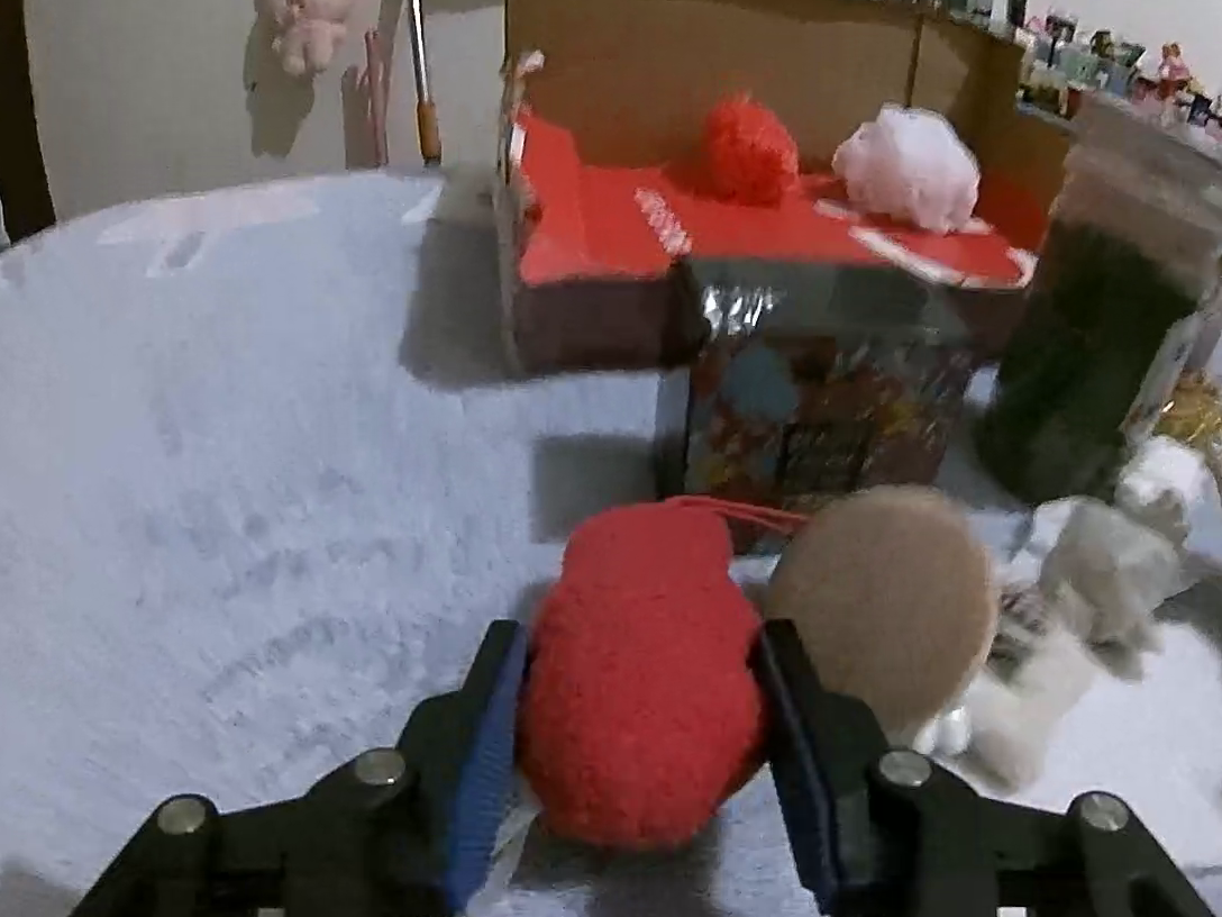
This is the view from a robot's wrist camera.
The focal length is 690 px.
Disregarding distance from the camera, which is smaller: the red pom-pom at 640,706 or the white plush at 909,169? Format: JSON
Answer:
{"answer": "red pom-pom"}
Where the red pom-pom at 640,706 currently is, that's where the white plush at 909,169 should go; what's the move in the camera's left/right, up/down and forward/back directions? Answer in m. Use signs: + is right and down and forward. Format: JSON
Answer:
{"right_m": -0.161, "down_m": 0.211, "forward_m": -0.268}
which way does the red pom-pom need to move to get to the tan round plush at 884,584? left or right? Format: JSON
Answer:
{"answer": "right"}
